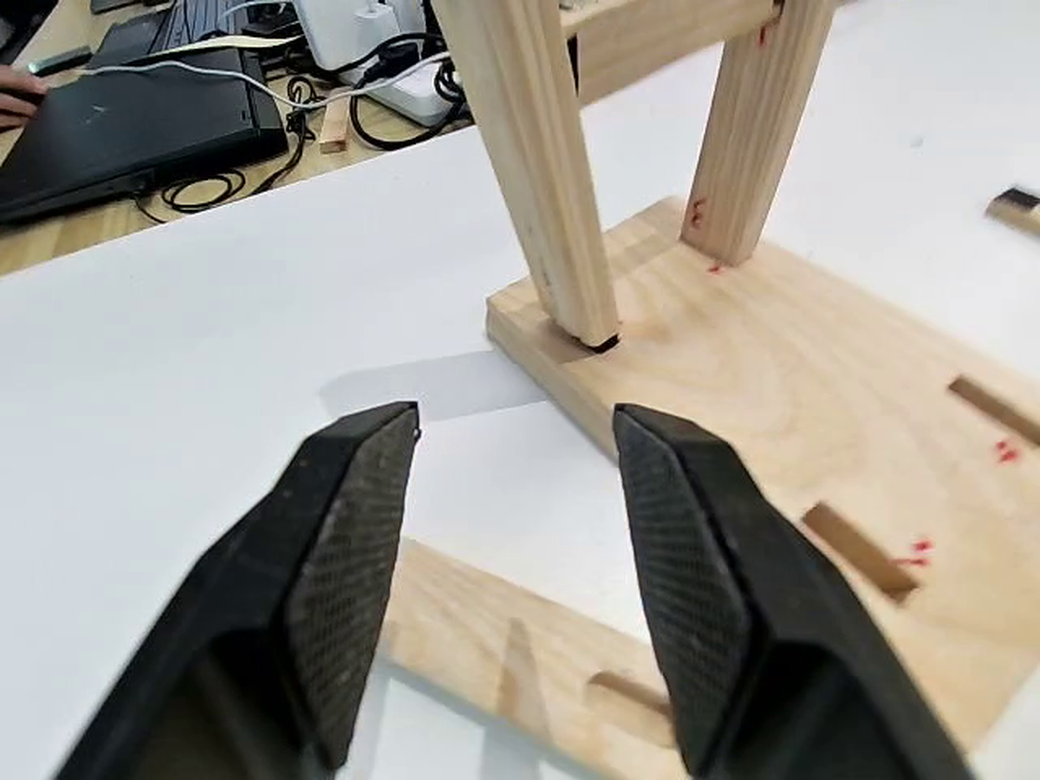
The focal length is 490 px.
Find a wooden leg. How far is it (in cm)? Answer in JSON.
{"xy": [767, 72], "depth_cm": 19.5}
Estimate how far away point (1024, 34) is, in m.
0.439
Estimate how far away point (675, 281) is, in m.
0.247
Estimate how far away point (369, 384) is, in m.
0.266
